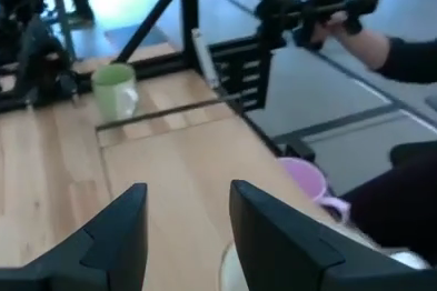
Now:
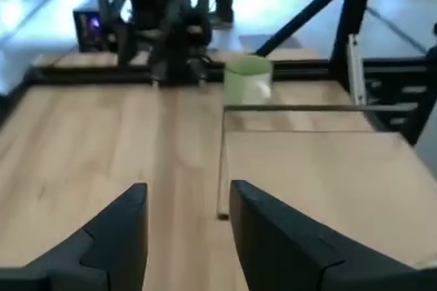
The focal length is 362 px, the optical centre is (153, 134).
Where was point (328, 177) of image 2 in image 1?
[193, 167]
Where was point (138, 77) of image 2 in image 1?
[10, 104]
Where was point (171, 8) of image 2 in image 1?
[25, 38]
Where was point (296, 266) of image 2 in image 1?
on the gripper
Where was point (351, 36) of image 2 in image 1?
[194, 30]
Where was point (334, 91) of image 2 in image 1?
[192, 80]
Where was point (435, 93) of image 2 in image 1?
[267, 64]
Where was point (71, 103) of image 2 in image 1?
out of view
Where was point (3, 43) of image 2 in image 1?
out of view
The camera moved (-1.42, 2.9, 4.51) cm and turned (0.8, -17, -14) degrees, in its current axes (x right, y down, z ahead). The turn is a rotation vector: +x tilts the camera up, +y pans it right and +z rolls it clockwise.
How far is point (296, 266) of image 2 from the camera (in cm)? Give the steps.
Match in image 1: it moves with the camera, so can't triangulate
Depth by eye ~ 6.6 cm
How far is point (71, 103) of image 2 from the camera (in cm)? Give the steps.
Match in image 1: out of view, so can't triangulate
Depth by eye ~ 79.5 cm
